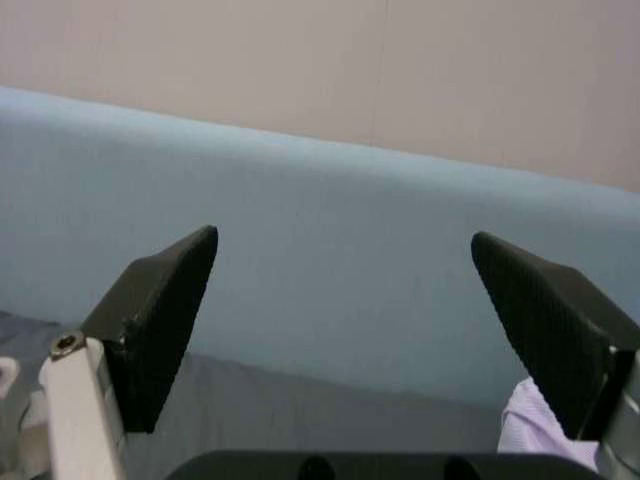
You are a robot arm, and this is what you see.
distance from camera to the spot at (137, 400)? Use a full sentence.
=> The spot at (137, 400) is at a depth of 76mm.
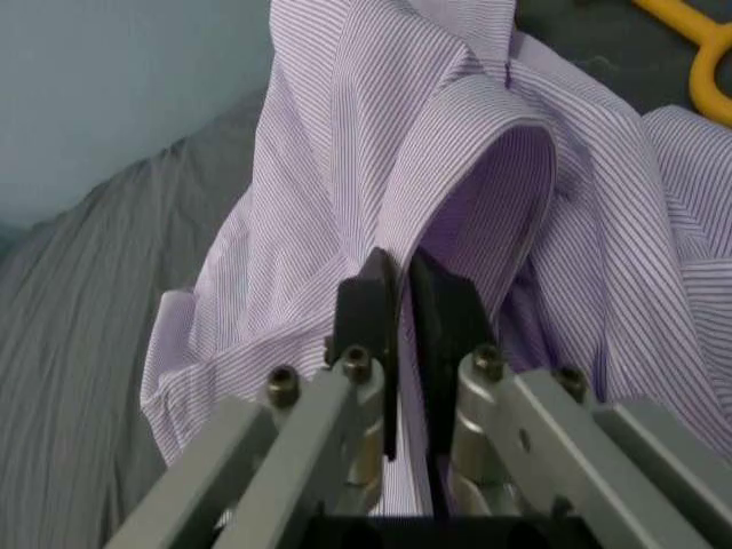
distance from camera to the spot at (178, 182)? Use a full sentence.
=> The spot at (178, 182) is at a depth of 581mm.
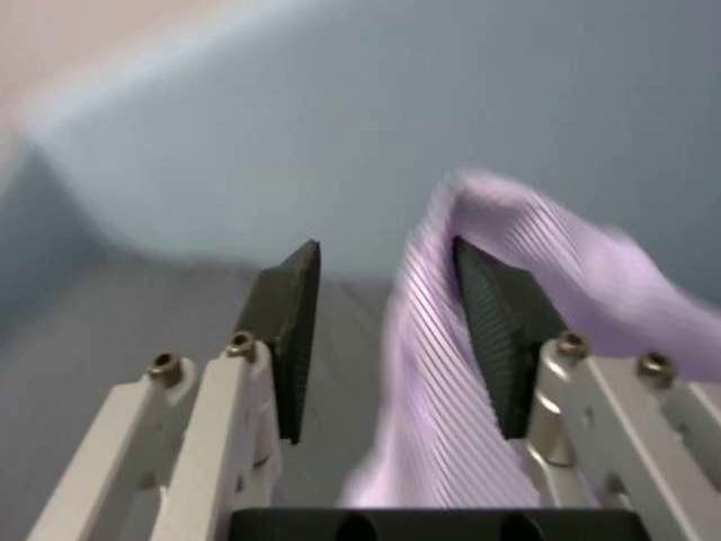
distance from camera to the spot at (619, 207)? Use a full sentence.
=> The spot at (619, 207) is at a depth of 396mm.
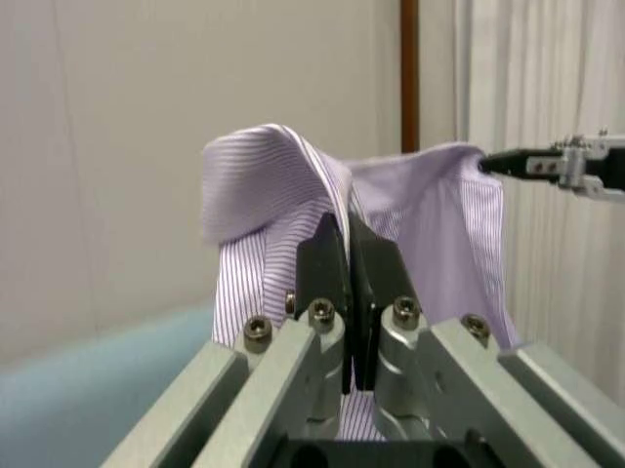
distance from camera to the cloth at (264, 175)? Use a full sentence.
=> The cloth at (264, 175) is at a depth of 153mm.
